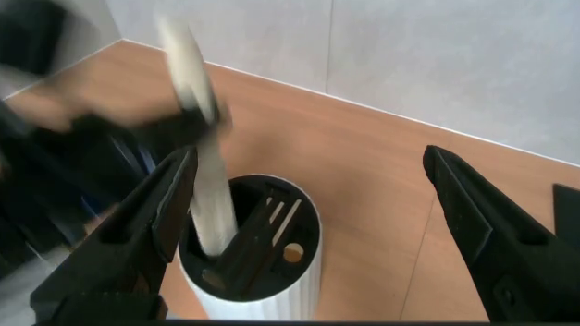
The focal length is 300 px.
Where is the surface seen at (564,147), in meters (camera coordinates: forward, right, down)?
(0.606, 0.557, -0.032)

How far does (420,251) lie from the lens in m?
0.51

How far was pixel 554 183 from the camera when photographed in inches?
23.89

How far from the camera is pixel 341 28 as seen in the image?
661 mm

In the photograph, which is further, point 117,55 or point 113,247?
point 117,55

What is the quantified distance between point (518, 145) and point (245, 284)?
66.6 cm

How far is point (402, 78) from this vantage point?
666mm

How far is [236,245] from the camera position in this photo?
0.999ft

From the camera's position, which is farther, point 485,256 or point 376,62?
point 376,62

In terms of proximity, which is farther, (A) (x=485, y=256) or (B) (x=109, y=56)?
(B) (x=109, y=56)

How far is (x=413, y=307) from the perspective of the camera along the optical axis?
0.45 meters

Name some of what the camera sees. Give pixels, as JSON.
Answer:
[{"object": "utensil", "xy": [203, 171]}]

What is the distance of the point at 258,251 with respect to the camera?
0.30 meters

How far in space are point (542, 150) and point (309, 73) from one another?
54.8 cm

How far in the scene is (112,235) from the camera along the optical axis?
0.08 meters

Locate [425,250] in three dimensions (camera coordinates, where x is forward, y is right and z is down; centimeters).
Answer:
(51.4, 23.2, 15.0)

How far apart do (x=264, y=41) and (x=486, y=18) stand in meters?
0.49

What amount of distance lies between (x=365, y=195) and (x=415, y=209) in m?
0.10
